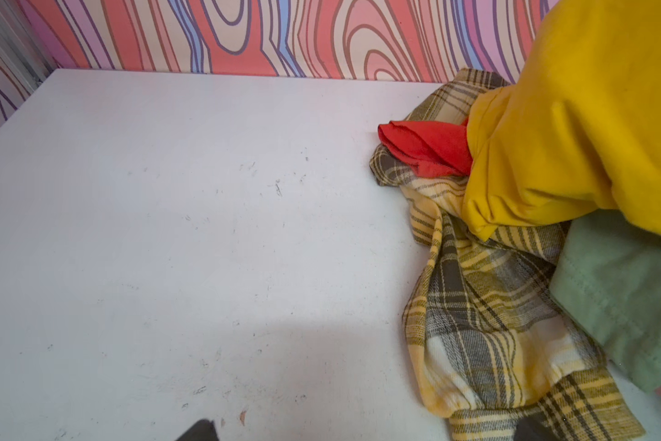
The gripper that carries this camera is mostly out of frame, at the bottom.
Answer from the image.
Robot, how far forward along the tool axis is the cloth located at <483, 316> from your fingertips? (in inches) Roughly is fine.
5 inches
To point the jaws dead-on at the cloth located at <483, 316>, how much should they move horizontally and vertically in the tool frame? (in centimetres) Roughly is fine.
right 9 centimetres, down 5 centimetres
